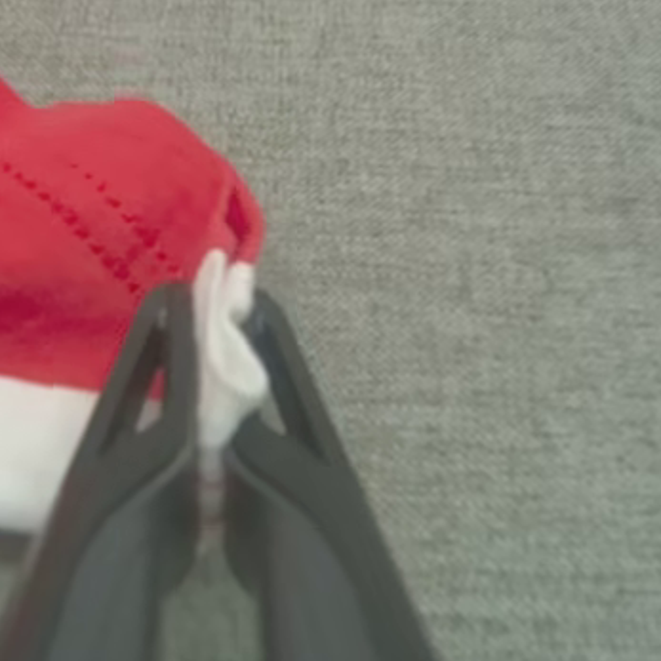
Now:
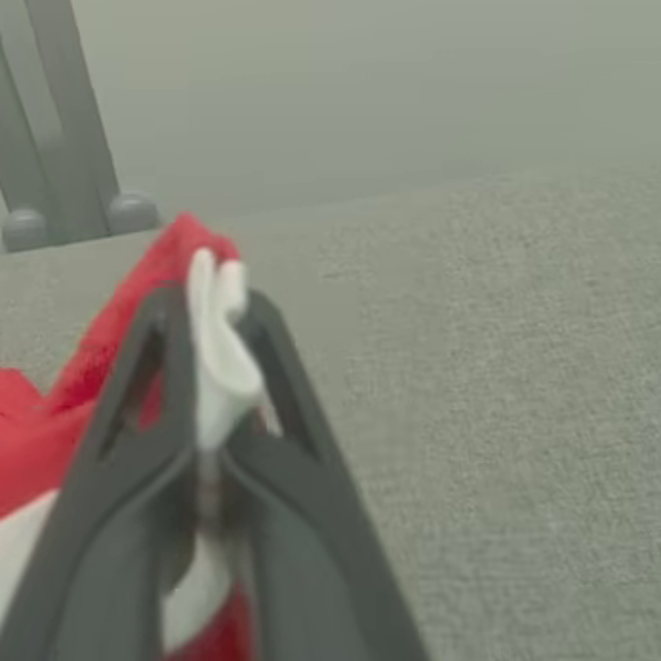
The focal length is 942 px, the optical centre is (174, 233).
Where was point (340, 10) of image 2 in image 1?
out of view
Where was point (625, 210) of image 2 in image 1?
out of view
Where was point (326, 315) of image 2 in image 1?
out of view
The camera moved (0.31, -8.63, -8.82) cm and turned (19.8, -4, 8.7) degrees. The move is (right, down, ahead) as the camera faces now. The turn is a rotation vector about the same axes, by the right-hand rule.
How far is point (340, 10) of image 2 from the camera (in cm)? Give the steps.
Match in image 1: out of view, so can't triangulate
Estimated depth ~ 67.0 cm
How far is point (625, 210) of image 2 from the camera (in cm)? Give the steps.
Match in image 1: out of view, so can't triangulate
Estimated depth ~ 38.0 cm
